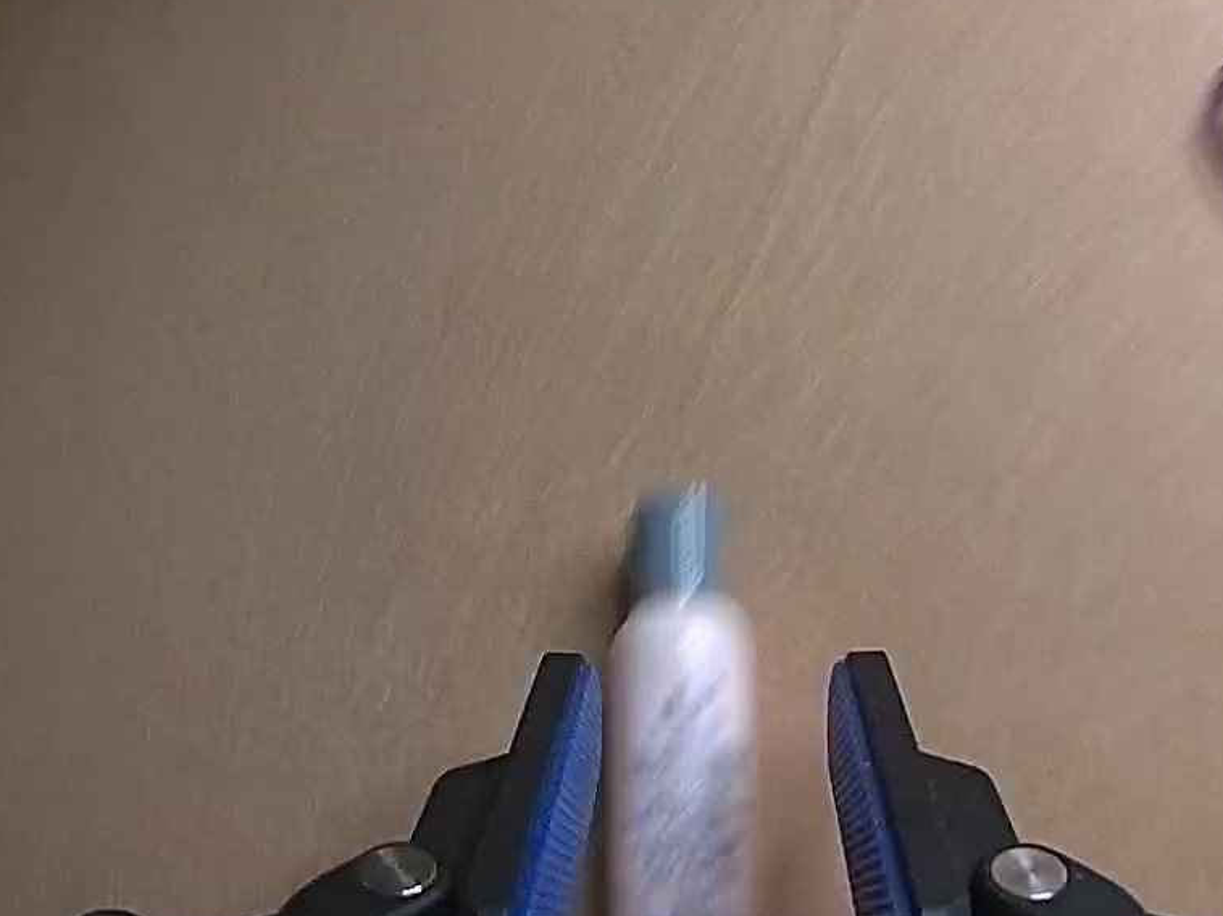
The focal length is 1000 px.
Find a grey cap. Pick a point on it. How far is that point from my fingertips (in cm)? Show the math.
Where the fingertips would meet: pixel (717, 705), depth ≈ 12.9 cm
Grey cap: pixel (673, 557), depth ≈ 15.1 cm
Ahead = object depth − fingertip depth = 15.1 − 12.9 = 2.2 cm
Right of the fingertips ≈ -0.7 cm
Down from the fingertips ≈ -1.7 cm
Total distance = √(ahead² + right² + down²) = √(2.2² + (-0.7)² + (-1.7)²) = 2.9 cm
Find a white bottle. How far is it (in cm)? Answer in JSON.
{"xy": [683, 687], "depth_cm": 13.7}
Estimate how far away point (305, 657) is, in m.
0.18
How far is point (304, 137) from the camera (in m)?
0.24
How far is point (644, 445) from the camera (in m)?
0.17
